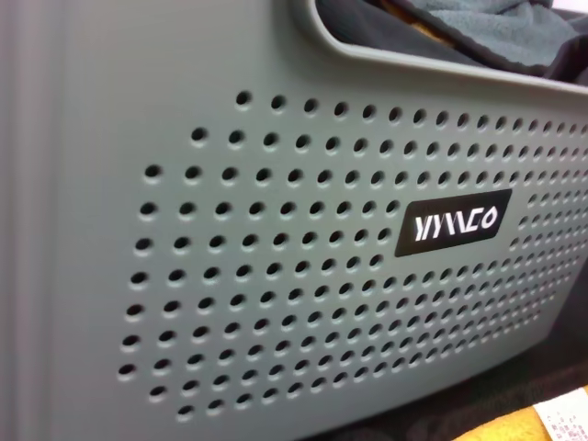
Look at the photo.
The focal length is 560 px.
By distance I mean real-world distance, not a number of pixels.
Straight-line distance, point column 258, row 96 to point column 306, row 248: 53 millimeters.
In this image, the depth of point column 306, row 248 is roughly 172 millimeters.
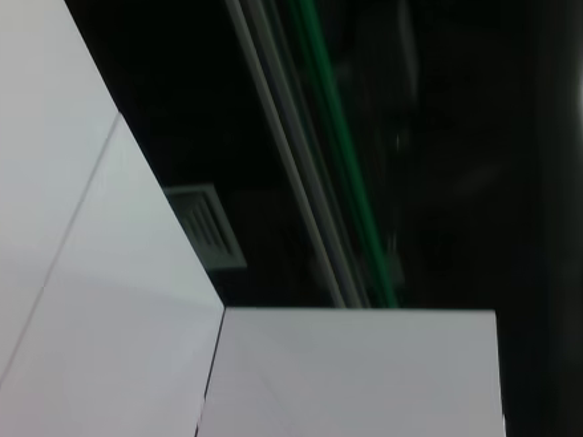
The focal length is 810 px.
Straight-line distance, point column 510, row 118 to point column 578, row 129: 230 millimeters.
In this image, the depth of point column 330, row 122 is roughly 2607 millimeters.
